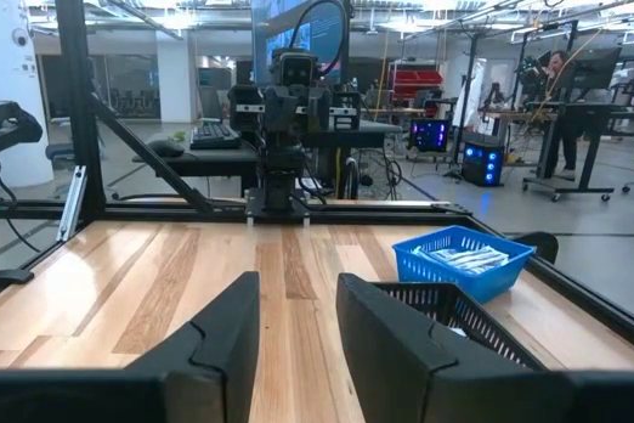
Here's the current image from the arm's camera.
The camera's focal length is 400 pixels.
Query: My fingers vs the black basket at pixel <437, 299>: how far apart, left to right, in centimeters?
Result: 18 right
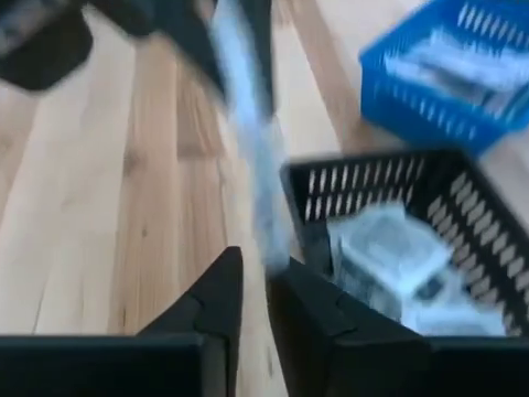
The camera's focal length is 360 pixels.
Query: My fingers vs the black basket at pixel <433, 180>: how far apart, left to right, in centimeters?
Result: 12 right
